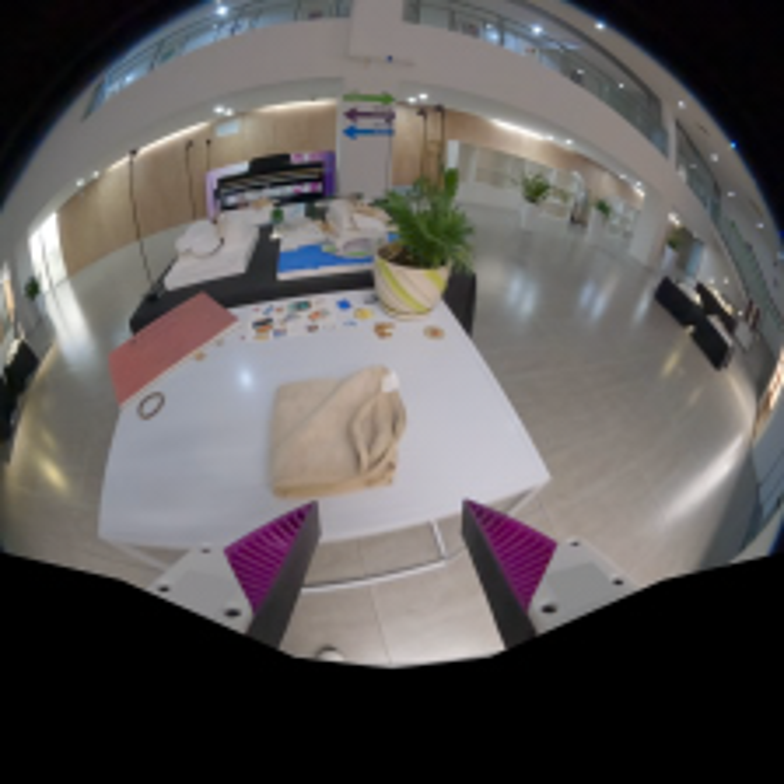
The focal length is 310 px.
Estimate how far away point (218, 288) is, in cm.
84.5
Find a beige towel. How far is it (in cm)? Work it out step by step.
Location: (330, 435)
Endpoints: (274, 444), (405, 423)
Size in the image = sqrt((405 - 274)**2 + (444 - 423)**2) = 133 px
Physical size ~ 20.6 cm
Depth = focal length * physical size / size in the image = 310 * 20.6 / 133 = 48.0 cm
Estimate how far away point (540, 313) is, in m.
2.425
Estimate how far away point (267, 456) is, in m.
0.453
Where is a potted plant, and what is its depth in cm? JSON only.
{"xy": [411, 274], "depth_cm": 60.6}
